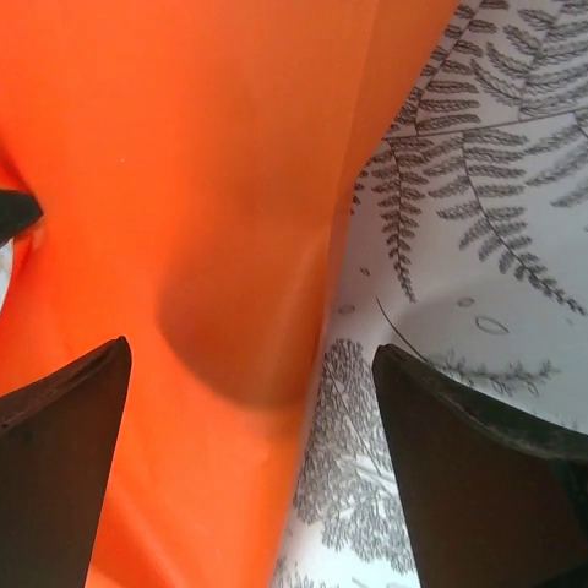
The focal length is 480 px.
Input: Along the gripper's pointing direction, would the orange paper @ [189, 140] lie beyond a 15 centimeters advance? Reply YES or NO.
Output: NO
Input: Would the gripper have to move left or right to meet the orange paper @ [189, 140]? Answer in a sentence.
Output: Relative to my fingers, the orange paper @ [189, 140] is on my left.
